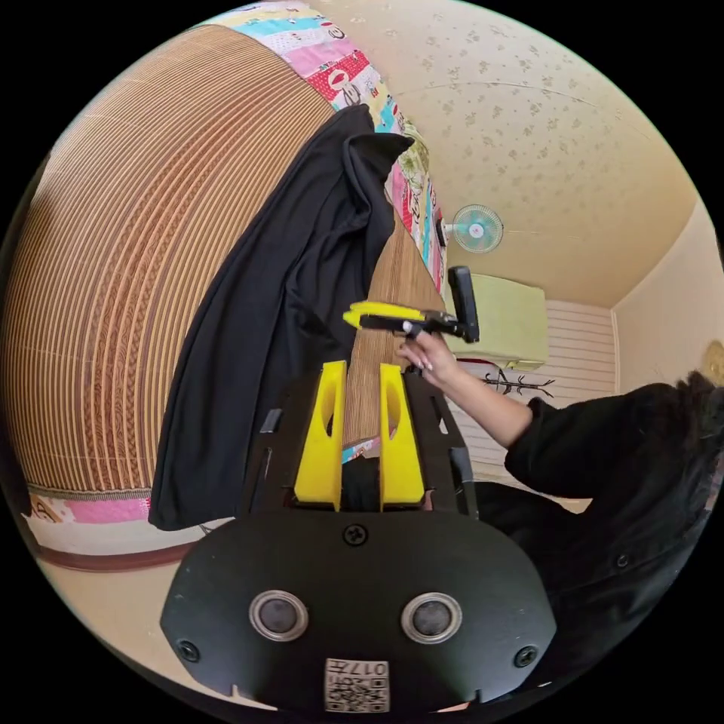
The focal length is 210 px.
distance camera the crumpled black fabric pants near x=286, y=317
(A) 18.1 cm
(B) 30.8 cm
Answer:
(B) 30.8 cm
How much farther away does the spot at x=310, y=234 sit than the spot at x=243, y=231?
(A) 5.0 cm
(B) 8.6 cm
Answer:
(B) 8.6 cm
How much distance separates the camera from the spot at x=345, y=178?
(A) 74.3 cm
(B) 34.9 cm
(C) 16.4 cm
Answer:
(B) 34.9 cm
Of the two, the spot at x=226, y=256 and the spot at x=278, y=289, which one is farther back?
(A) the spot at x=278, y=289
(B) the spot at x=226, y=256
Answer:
(A) the spot at x=278, y=289
